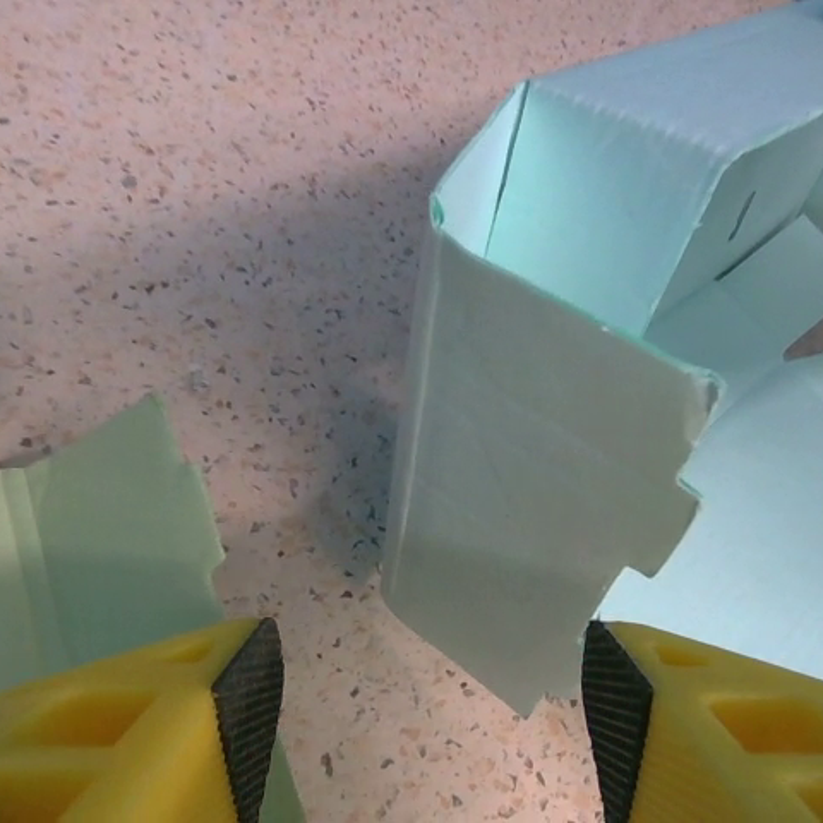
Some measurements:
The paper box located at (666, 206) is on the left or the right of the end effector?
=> right
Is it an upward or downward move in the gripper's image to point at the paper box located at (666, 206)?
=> up
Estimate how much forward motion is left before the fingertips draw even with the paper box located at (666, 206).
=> 3.7 centimeters
